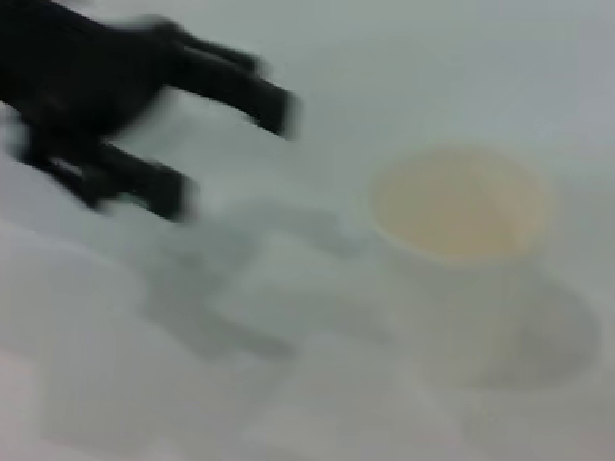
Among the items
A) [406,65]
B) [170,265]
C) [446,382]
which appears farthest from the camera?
[406,65]

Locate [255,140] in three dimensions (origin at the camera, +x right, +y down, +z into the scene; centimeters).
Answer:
(-2.9, -5.2, 55.3)

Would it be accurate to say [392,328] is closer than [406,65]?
Yes

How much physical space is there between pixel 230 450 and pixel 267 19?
0.35 metres

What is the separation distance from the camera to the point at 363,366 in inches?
16.53

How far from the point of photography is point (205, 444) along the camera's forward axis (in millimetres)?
398

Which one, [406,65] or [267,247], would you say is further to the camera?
[406,65]

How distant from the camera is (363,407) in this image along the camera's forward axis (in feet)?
1.32

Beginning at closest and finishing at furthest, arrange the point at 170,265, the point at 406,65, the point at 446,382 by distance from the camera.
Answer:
the point at 446,382
the point at 170,265
the point at 406,65

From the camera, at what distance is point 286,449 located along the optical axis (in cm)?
39.2

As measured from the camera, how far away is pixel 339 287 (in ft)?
1.50

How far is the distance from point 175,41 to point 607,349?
0.23 meters

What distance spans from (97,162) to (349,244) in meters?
0.16

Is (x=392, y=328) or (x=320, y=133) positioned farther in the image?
(x=320, y=133)

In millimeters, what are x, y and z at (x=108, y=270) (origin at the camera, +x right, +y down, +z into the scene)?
(-98, 19, 482)

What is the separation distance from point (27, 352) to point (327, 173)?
0.589 ft

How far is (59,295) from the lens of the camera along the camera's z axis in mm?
472

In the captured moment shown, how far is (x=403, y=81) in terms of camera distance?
586mm

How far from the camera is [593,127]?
1.755 ft

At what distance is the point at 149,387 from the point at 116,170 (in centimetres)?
10.9

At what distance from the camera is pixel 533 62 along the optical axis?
1.932 ft

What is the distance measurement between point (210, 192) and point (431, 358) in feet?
0.55

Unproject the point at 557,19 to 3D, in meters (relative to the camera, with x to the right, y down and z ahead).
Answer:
(0.165, -0.140, 0.626)
